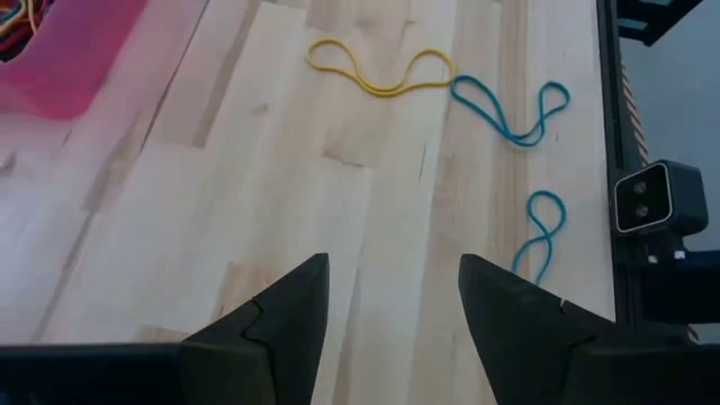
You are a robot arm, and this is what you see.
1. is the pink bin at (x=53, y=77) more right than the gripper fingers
nope
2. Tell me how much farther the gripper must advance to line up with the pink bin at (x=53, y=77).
About 16.2 centimeters along the axis.
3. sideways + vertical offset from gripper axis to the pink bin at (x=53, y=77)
The gripper should go 22.0 centimeters left and 5.5 centimeters up.
